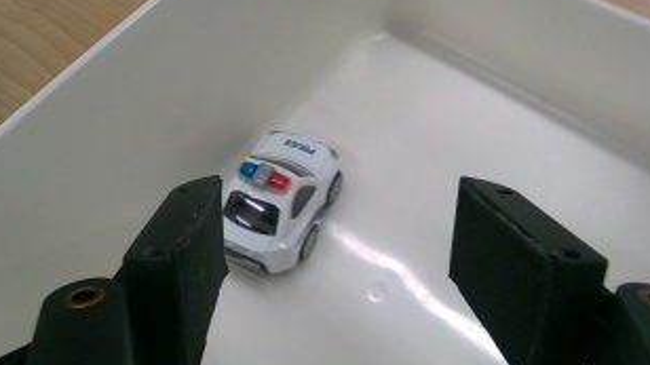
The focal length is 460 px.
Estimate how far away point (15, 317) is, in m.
0.165
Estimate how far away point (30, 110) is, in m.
0.133
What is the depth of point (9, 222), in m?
0.145
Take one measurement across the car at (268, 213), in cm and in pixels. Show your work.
True size ≈ 6.2 cm
Opposite edges: (245, 265), (305, 135)
Size in the image = sqrt((305 - 245)^2 + (265 - 135)^2) = 143 px
